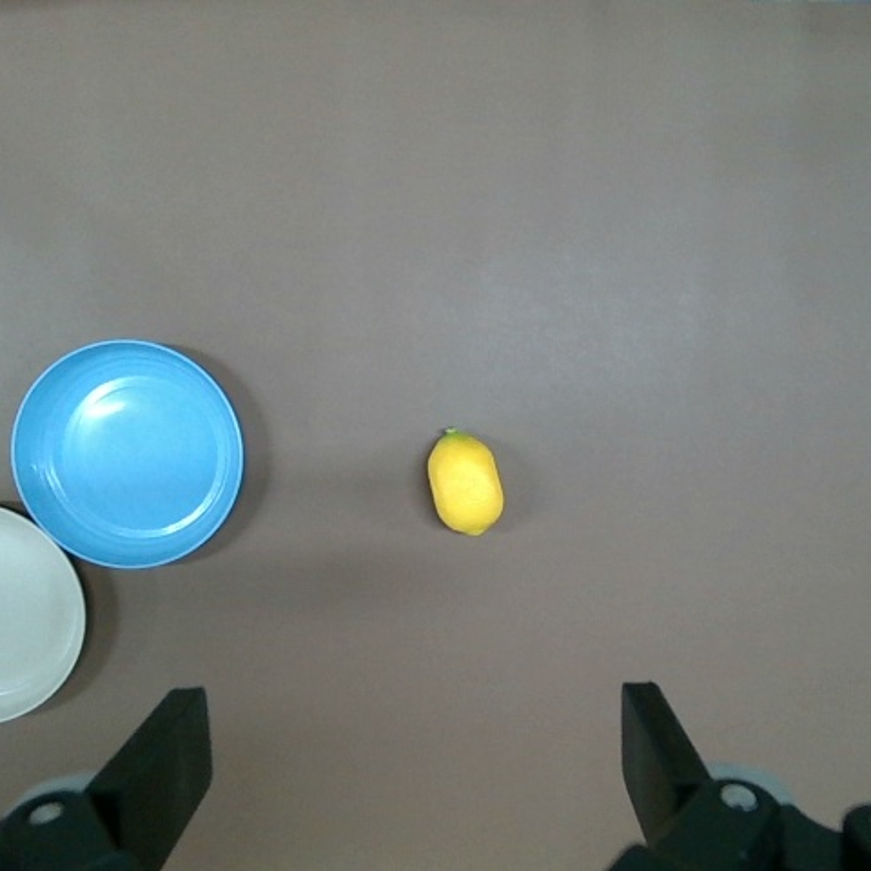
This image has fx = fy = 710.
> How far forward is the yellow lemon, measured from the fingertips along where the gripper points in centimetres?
approx. 41.5 cm
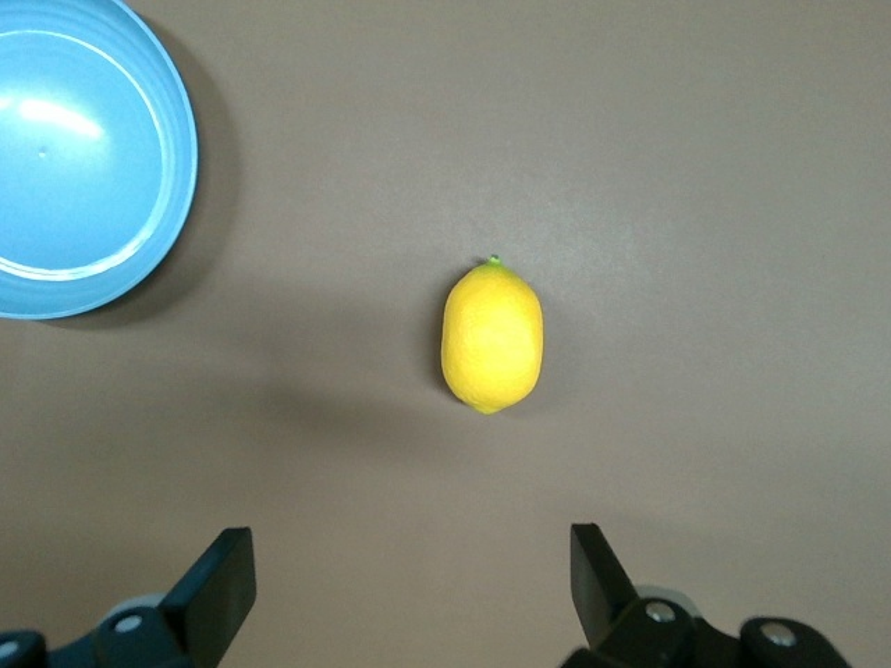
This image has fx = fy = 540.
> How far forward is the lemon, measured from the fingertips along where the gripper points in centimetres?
approx. 13.6 cm
